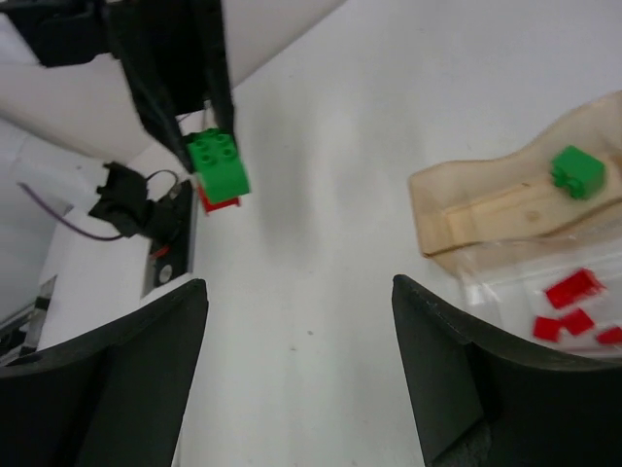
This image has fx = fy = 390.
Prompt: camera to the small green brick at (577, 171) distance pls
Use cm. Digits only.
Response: 28.6

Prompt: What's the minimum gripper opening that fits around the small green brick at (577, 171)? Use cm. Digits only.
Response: 4.3

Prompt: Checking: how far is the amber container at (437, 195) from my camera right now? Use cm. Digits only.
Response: 35.8

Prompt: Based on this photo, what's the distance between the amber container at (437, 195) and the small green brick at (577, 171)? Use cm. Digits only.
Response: 11.0

